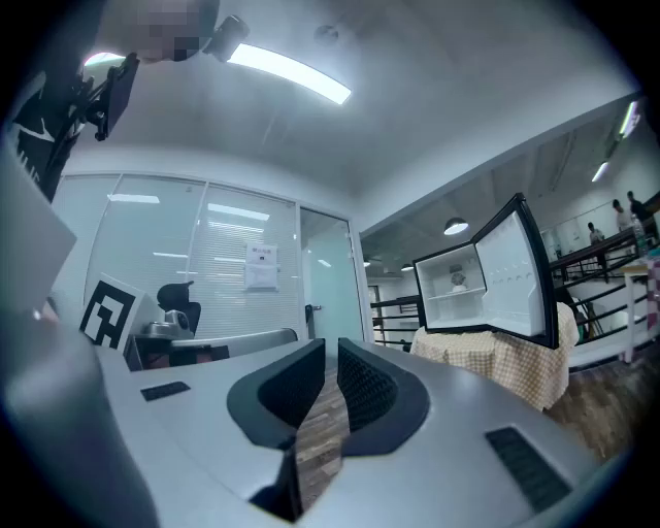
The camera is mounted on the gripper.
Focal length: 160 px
(1) I'm checking: the plate near (x=457, y=282) further than 55 cm from the camera? Reply YES or NO.
Solution: YES
(2) How far from pixel (x=200, y=282) is the plate near (x=457, y=282) (centimetres)?
Solution: 200 cm
(3) How far is pixel (x=205, y=186) from pixel (x=319, y=180) (centimetres)?
Solution: 162 cm
(4) Give me the depth of pixel (x=319, y=180). In centimetres, please.
Solution: 233 cm
(5) What is the depth value of pixel (x=205, y=186) (centimetres)?
Solution: 133 cm
(6) Between pixel (x=357, y=321) and pixel (x=242, y=153), how far is it (centimetres)?
Solution: 282 cm
